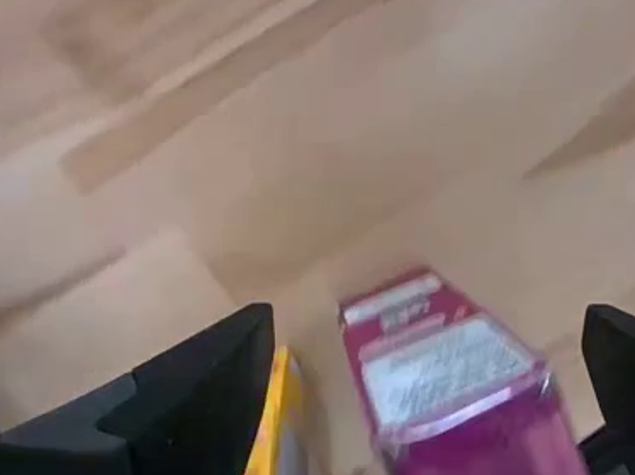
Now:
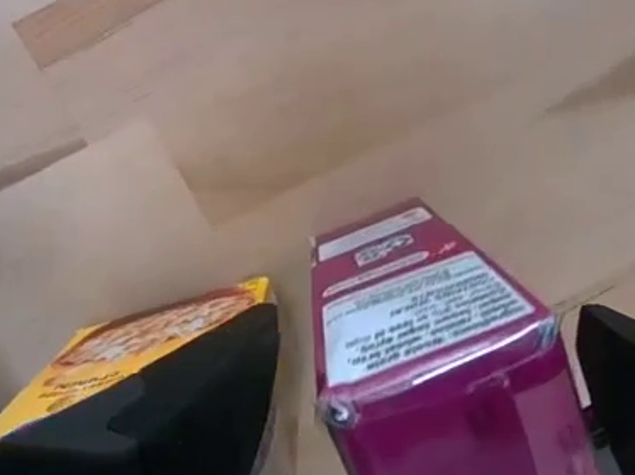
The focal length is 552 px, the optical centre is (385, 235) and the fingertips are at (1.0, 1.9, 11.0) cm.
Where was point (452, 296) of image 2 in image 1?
[468, 356]
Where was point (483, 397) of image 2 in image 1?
[499, 434]
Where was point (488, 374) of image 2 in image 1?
[502, 416]
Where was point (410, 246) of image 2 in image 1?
[427, 312]
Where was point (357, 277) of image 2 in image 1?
[386, 340]
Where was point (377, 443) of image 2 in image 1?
[422, 473]
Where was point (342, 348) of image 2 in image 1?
[386, 400]
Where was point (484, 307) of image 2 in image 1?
[495, 365]
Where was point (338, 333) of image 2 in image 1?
[381, 388]
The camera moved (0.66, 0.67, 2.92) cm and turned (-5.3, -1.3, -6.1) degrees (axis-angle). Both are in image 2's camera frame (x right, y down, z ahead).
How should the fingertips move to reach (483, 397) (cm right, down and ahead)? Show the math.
In image 1: (499, 434)
Lens distortion: small
With the camera's turn undone = (499, 434) rotated by (5.3, 1.3, 6.1) degrees = (490, 390)
Parallax in x = 490 - 483 = 7 px, too small to triangulate
Depth by eye ≈ 9.1 cm
Right of the camera = (x - centre x) * depth / focal length = (483 - 385) * 9.1 / 552 = 1.6 cm
Down from the camera = (y - centre y) * depth / focal length = (397 - 235) * 9.1 / 552 = 2.7 cm
Offset = (right, down, depth) - fingertips = (1.6, 2.7, 9.1) - (1.0, 1.9, 11.0) = (0.6, 0.8, -1.9) cm
Between the fingers? yes
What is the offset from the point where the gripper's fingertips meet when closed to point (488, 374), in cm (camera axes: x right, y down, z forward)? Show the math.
In image 1: (502, 416)
Lens distortion: small
With the camera's turn undone = (502, 416) rotated by (5.3, 1.3, 6.1) degrees = (495, 373)
Parallax in x = 495 - 488 = 7 px, too small to triangulate
Depth by eye ≈ 9.1 cm
Right of the camera = (x - centre x) * depth / focal length = (488 - 385) * 9.1 / 552 = 1.7 cm
Down from the camera = (y - centre y) * depth / focal length = (374 - 235) * 9.1 / 552 = 2.3 cm
Offset = (right, down, depth) - fingertips = (1.7, 2.3, 9.1) - (1.0, 1.9, 11.0) = (0.7, 0.4, -1.9) cm
Between the fingers? yes
